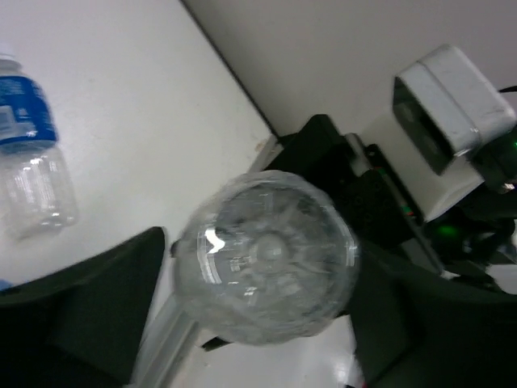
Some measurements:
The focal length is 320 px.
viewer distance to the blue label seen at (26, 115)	0.33 meters
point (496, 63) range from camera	0.50 meters
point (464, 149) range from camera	0.12 meters
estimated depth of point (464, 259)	0.25 meters
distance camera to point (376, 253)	0.11 meters
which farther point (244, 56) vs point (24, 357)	Point (244, 56)
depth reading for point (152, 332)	0.47 meters
